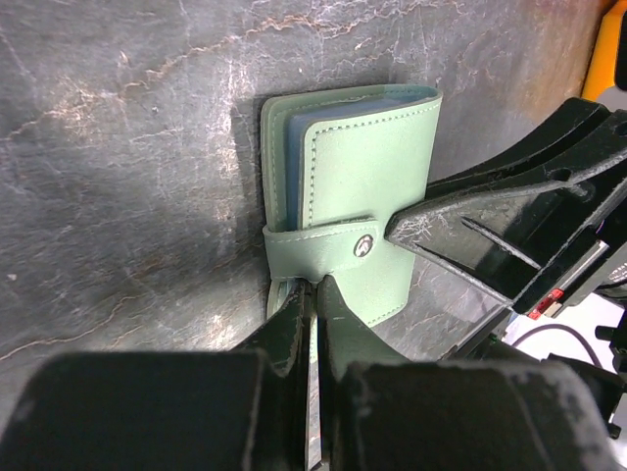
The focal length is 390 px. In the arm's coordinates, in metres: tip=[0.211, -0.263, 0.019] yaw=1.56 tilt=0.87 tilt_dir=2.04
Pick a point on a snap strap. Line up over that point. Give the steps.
Snap strap: pixel (310, 254)
Where the gripper would land: (289, 273)
Error right in the picture ≈ -0.003 m
Error up in the picture ≈ 0.017 m
Picture right, in the arm's axes = (cos(yaw), sin(yaw)) = (cos(1.56), sin(1.56)) = (0.011, 1.000)
Picture up, in the arm's axes = (-sin(yaw), cos(yaw)) = (-1.000, 0.011)
Move = error right × picture right + error up × picture up = -0.003 × (0.011, 1.000) + 0.017 × (-1.000, 0.011) = (-0.017, -0.003) m
Goal = tip + move = (0.211, -0.263) + (-0.017, -0.003) = (0.194, -0.266) m
Distance to move = √((-0.017)² + (-0.003)²) = 0.017 m
Lined up to begin with (within 0.02 m)? 0.017 < 0.02, so yes
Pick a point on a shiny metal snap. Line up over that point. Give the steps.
Shiny metal snap: pixel (364, 244)
Where the gripper would land: (289, 273)
Error right in the picture ≈ 0.024 m
Error up in the picture ≈ 0.011 m
Picture right, in the arm's axes = (cos(yaw), sin(yaw)) = (cos(1.56), sin(1.56)) = (0.011, 1.000)
Picture up, in the arm's axes = (-sin(yaw), cos(yaw)) = (-1.000, 0.011)
Move = error right × picture right + error up × picture up = 0.024 × (0.011, 1.000) + 0.011 × (-1.000, 0.011) = (-0.011, 0.024) m
Goal = tip + move = (0.211, -0.263) + (-0.011, 0.024) = (0.200, -0.239) m
Distance to move = √((-0.011)² + 0.024²) = 0.026 m
Lined up to begin with (within 0.02 m)? 0.026 ≥ 0.02, so no
